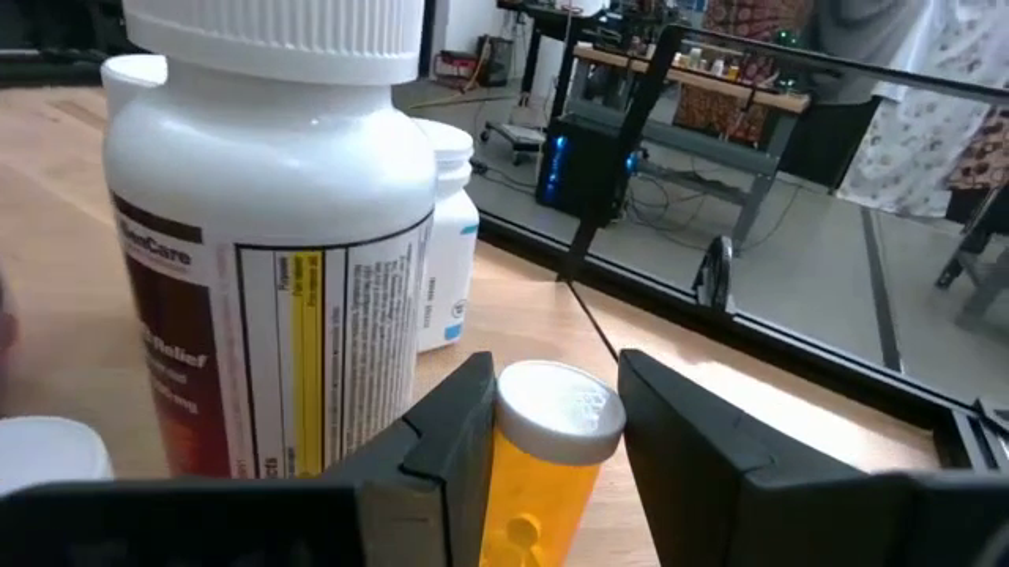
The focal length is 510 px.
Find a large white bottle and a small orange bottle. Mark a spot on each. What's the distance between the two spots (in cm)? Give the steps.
Large white bottle: pixel (271, 163), depth ≈ 9.3 cm
Small orange bottle: pixel (558, 410), depth ≈ 9.1 cm
Offset in the image plane ≈ 6.9 cm
Depth offset = 9.3 − 9.1 = 0.2 cm
Total distance = √(offset in the image plane² + depth offset²) = √(6.9² + 0.2²) = 6.9 cm
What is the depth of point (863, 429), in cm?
28.8
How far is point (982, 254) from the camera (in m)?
2.887
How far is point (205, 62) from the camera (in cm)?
8.5
